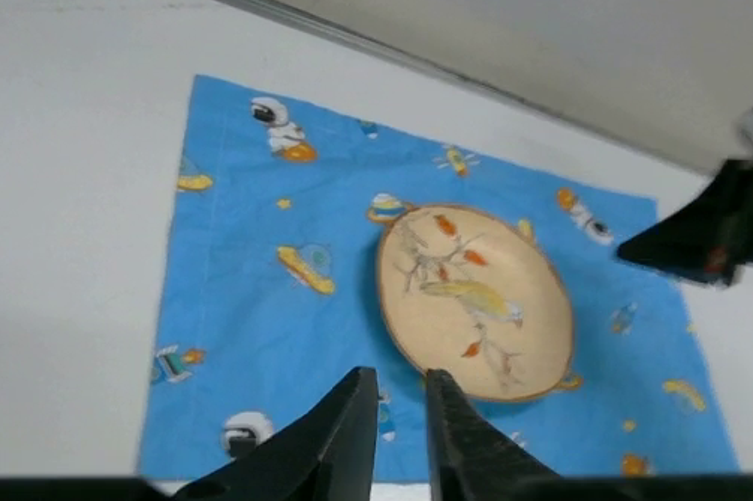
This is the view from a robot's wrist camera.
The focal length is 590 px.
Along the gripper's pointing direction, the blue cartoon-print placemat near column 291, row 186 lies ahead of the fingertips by 325mm.
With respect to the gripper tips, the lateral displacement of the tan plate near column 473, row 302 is 55mm to the right.
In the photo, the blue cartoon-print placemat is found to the left of the gripper.
